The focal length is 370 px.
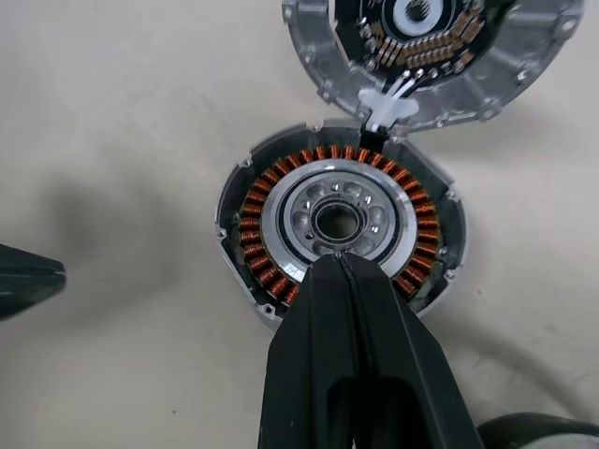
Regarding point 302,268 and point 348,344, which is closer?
point 348,344

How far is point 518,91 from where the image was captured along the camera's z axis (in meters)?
0.130

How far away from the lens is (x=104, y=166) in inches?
7.39

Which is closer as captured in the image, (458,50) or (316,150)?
(458,50)

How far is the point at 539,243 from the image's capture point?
16.3 cm

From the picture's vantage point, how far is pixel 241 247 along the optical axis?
0.141 m

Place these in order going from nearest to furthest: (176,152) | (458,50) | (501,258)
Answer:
(458,50) → (501,258) → (176,152)

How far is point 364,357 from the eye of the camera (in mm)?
62

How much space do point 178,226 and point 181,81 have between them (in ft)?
0.324

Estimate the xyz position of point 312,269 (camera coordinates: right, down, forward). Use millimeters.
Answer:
(4, 10, 86)

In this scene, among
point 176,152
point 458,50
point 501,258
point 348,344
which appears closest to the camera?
point 348,344

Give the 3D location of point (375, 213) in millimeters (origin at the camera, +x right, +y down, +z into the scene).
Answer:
(31, -4, 145)

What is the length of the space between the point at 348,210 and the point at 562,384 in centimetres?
10.1

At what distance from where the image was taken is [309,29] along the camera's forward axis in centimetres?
13.7

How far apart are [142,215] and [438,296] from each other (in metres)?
0.132

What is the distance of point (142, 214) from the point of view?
0.568ft

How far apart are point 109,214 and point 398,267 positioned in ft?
0.434

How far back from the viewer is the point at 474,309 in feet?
0.492

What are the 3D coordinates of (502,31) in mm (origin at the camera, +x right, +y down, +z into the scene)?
(67, -63, 120)

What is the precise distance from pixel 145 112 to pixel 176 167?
4.6cm

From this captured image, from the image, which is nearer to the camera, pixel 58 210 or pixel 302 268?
pixel 302 268

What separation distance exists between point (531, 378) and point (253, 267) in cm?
11.1

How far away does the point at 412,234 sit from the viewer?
0.461ft
